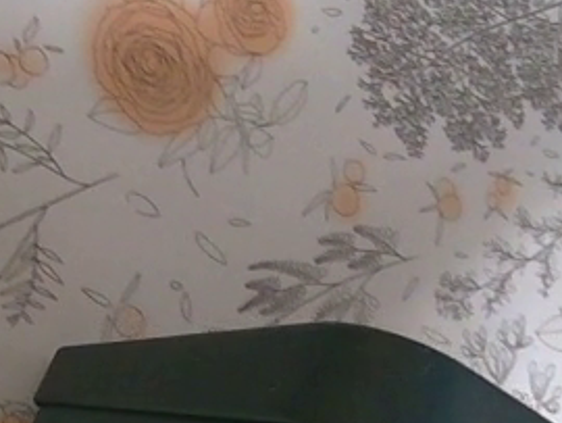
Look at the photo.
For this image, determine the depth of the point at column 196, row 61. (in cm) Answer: about 25.2cm
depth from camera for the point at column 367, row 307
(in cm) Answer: about 27.2cm
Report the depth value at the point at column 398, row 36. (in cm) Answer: about 30.6cm
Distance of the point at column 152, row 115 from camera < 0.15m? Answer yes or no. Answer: no
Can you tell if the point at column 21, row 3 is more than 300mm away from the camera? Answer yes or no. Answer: no
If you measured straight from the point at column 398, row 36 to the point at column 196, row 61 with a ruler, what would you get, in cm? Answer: about 8.7cm
